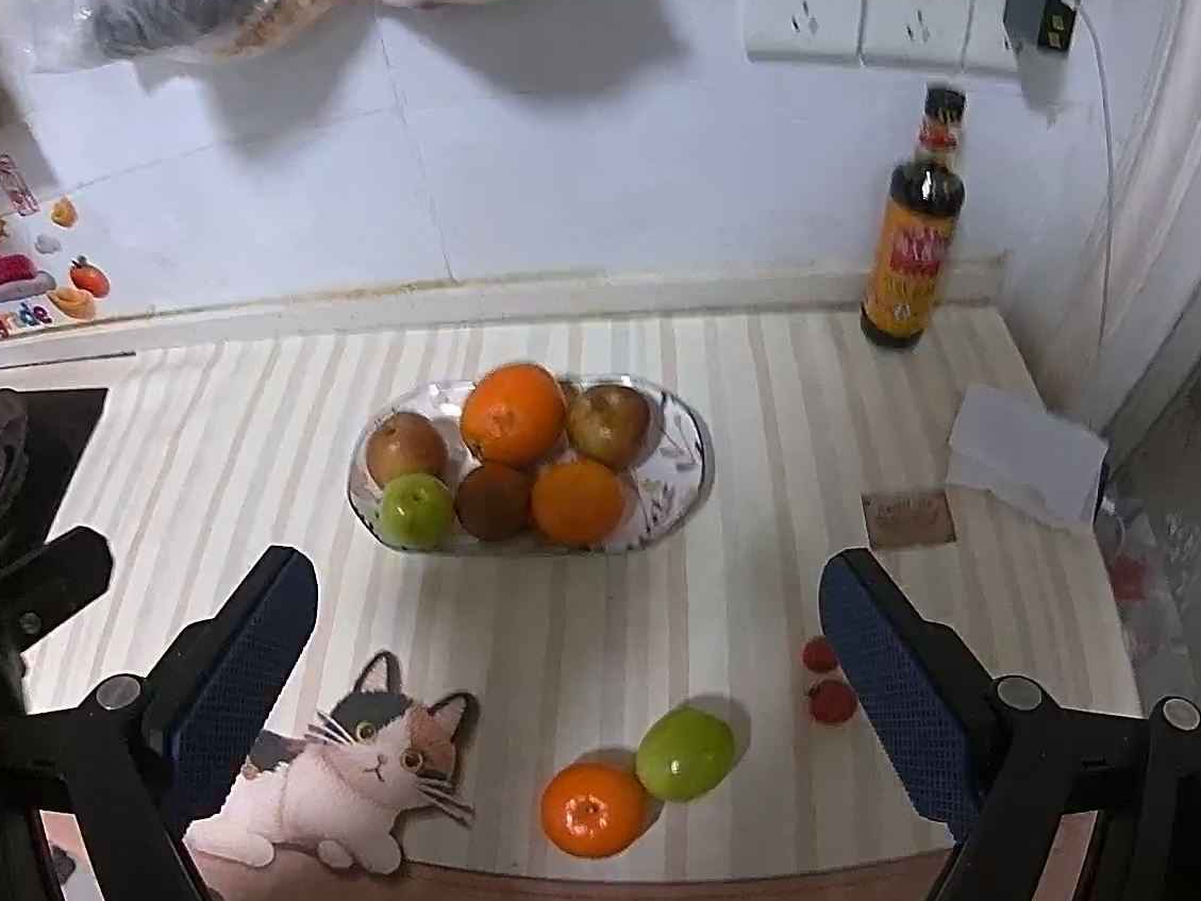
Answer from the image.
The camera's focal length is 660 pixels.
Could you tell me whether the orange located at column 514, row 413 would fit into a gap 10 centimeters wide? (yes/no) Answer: Yes.
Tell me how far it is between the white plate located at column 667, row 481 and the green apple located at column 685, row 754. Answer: 21.1 centimeters.
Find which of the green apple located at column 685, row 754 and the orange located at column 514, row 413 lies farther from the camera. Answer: The orange.
